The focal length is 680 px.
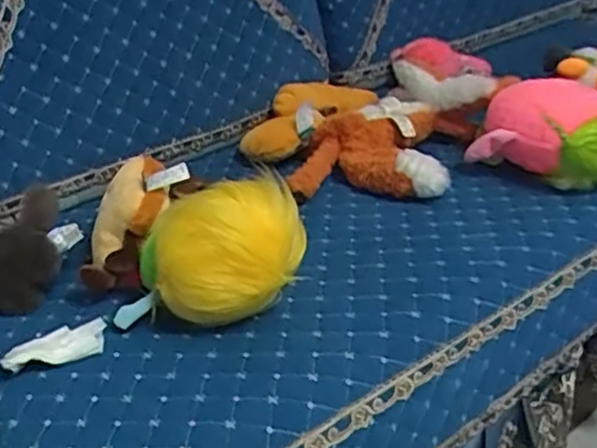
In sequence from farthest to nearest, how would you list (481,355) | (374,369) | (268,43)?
(268,43)
(481,355)
(374,369)

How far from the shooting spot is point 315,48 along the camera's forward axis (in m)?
1.176

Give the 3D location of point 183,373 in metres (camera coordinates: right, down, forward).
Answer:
(-0.110, 0.143, 0.653)

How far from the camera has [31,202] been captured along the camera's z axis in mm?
766

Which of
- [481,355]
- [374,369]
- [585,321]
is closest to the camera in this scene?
[374,369]

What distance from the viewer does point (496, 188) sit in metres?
0.925

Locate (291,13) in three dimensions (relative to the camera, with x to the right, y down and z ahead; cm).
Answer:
(-1.2, -34.6, 112.3)

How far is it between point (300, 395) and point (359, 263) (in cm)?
21.2

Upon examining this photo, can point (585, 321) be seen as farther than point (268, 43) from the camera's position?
No

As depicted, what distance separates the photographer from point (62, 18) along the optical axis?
2.907ft

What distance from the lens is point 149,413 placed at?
1.991ft

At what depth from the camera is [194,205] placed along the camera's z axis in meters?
0.663

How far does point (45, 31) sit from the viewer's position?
0.872 metres

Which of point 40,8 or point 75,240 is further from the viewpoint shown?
point 40,8

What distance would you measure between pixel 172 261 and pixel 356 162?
0.361 m

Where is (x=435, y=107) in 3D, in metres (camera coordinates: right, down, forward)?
(0.209, -0.177, 1.053)

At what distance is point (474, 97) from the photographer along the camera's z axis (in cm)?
107.5

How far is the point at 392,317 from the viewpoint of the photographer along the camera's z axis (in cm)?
70.1

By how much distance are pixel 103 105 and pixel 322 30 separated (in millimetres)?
455

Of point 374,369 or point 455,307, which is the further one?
point 455,307

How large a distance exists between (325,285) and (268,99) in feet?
1.454

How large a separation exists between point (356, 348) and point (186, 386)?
167 millimetres

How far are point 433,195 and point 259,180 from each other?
292 millimetres
